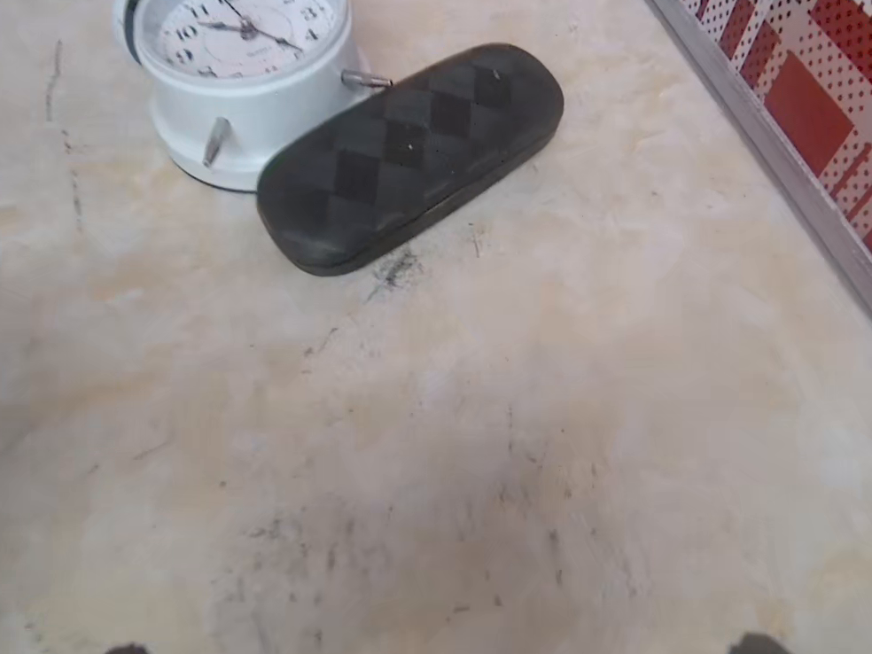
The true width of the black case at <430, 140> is 65 mm.
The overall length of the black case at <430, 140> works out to 162 mm.
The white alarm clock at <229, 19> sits 294 mm from the camera.
